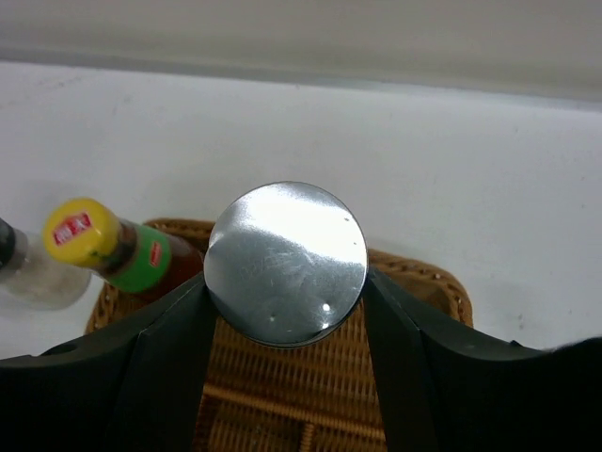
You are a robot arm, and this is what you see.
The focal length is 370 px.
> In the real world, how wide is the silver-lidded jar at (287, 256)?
0.056 meters
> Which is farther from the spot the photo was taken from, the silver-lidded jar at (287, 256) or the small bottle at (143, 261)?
the small bottle
